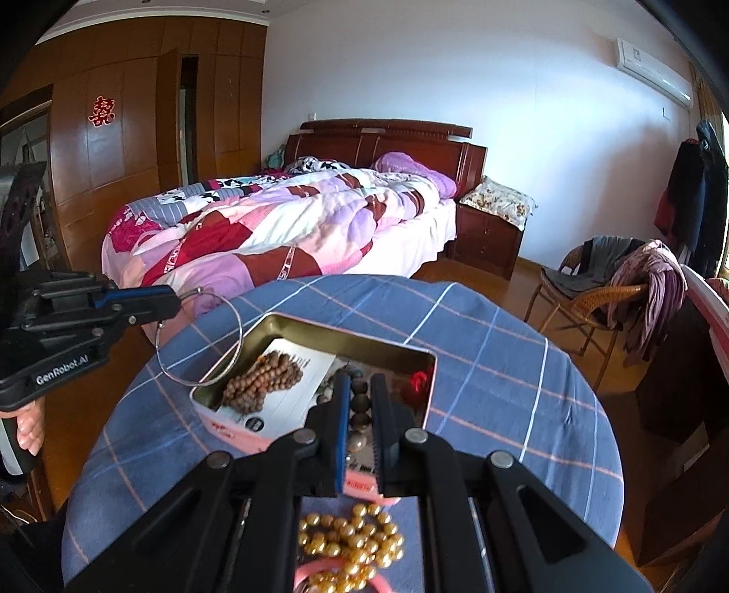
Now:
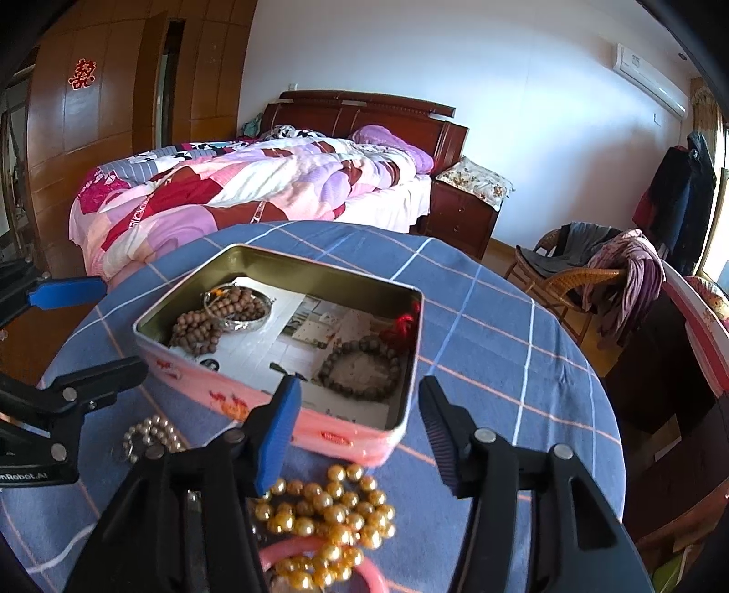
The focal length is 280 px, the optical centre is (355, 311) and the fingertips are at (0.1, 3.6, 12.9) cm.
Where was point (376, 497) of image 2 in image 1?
[389, 528]
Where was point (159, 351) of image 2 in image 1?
[213, 416]
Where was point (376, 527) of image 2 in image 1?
[387, 551]
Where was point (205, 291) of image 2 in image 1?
[248, 355]
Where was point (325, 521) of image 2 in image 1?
[348, 546]
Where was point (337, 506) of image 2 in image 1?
[358, 535]
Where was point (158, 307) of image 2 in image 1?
[211, 375]
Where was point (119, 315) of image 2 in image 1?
[171, 375]
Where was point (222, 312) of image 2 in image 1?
[265, 377]
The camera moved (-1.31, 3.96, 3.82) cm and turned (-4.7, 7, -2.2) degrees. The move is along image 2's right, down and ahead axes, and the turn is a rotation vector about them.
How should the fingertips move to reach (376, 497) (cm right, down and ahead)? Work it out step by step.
In image 1: (389, 528)
Lens distortion: too large to triangulate
Depth ~ 13.4 cm
Right of the camera ~ 1.2 cm
Down from the camera ~ 10.6 cm
Offset = (right, down, depth) - fingertips = (1.2, 10.6, 13.4) - (0.1, 3.6, 12.9) = (1.1, 7.0, 0.5) cm
If I closed now, would that point be between the fingertips? no
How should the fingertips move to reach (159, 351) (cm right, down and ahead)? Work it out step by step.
In image 1: (213, 416)
Lens distortion: too large to triangulate
Depth ~ 14.9 cm
Right of the camera ~ -12.9 cm
Down from the camera ~ 2.6 cm
Offset = (right, down, depth) - fingertips = (-12.9, 2.6, 14.9) - (0.1, 3.6, 12.9) = (-13.0, -1.0, 2.0) cm
If I closed now, would that point be between the fingertips? no
